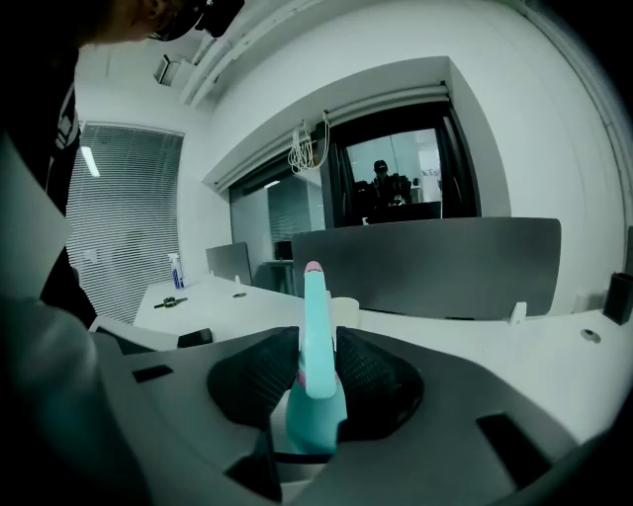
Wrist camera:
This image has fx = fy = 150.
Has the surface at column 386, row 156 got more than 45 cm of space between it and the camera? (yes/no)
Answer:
yes
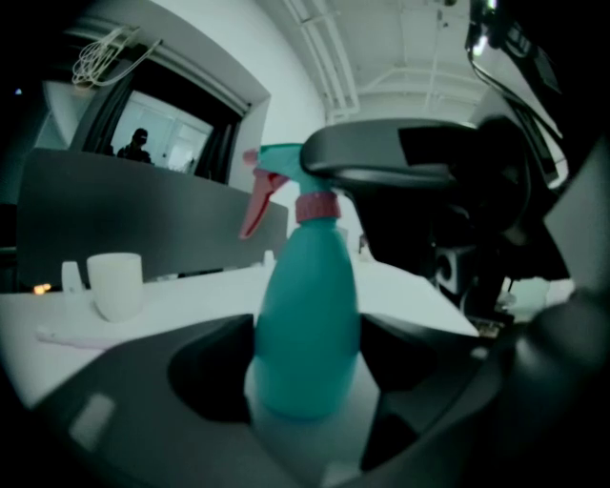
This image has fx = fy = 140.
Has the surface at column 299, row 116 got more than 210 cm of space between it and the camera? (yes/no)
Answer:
no
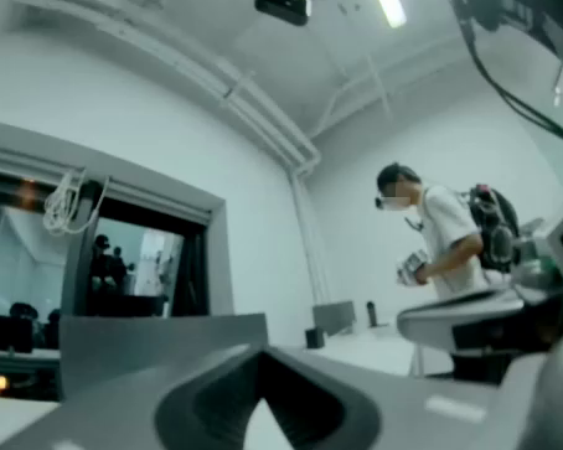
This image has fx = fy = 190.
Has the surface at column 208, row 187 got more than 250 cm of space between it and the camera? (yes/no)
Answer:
no
